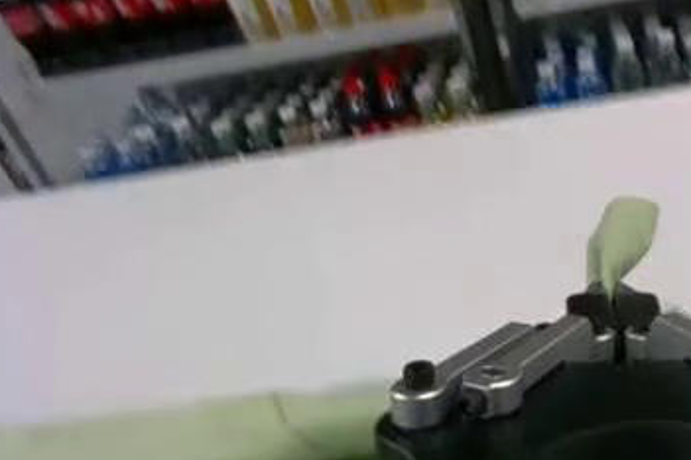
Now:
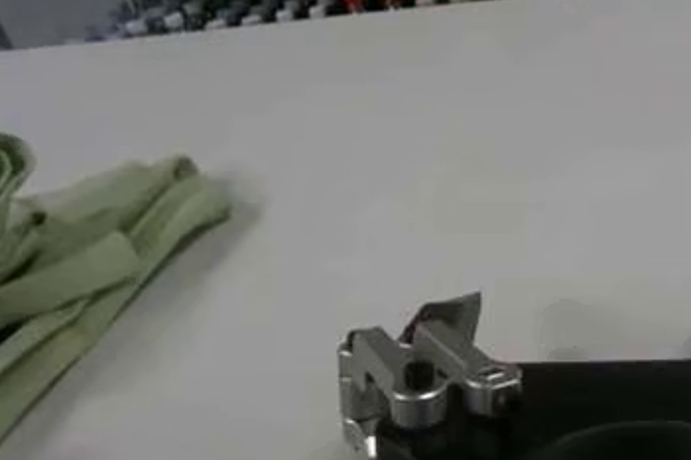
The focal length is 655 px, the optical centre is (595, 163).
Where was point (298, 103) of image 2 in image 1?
[277, 257]
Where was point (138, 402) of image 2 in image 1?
out of view
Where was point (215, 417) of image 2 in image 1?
out of view
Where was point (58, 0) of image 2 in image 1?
[71, 110]
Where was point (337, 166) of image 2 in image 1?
[310, 337]
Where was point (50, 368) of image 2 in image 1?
out of view
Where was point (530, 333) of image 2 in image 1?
out of view
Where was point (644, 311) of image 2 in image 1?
out of view
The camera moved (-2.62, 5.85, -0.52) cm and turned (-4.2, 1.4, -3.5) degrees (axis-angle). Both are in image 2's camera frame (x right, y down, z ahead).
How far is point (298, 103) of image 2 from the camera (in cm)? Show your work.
In image 1: (277, 257)
Lens distortion: small
With the camera's turn undone = (277, 257) rotated by (4.2, -1.4, 3.5) degrees = (255, 189)
Shift in y = 189 − 103 = 86 px
Pixels from centre = 189 − 163 = 26 px
Depth = (focal length × move down − pixels from centre × move ahead) ÷ shift = (655 × 5.85 − 26 × (-0.52)) ÷ 86 = (3831.75 − (-13.52)) ÷ 86 = 3845.27 ÷ 86 = 44.7 cm
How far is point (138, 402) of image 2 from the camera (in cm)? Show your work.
In image 1: out of view, so can't triangulate
Depth ≈ 24.1 cm
